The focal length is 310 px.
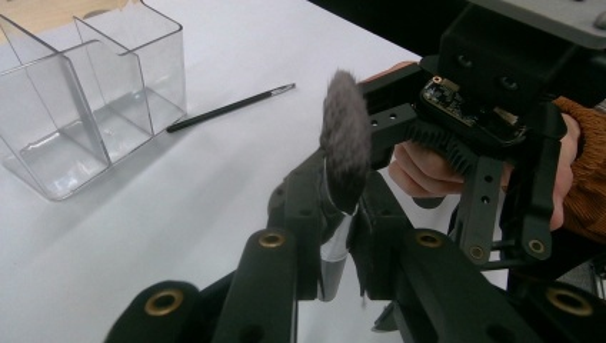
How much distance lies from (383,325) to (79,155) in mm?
210

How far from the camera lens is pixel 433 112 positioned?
154 mm

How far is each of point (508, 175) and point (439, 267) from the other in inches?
4.28

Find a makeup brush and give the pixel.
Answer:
(343, 139)

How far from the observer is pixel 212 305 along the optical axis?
63 mm

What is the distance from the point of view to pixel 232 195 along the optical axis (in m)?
0.247

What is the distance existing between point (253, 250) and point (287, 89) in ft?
0.976

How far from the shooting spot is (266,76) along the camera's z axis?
34.9 cm

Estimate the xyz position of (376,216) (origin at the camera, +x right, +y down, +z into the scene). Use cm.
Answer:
(1.8, 1.1, 7.5)

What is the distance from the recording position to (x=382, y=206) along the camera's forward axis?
3.12 inches

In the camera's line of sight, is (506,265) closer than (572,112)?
Yes

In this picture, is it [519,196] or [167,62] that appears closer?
[519,196]

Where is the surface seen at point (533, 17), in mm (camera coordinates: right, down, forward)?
(85, -56, 112)

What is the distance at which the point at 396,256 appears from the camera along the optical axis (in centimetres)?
7.3

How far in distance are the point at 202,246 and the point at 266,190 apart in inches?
2.68

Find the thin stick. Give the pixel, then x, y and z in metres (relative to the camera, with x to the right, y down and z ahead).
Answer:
[230, 107], at (-0.069, -0.061, 0.300)

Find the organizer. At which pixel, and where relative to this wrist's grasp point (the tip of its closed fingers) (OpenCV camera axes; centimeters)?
(77,100), offset (-14.2, -4.8, 6.7)

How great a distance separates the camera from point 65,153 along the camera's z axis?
193mm

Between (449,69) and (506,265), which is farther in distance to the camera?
(449,69)

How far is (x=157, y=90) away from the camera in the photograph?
234 mm
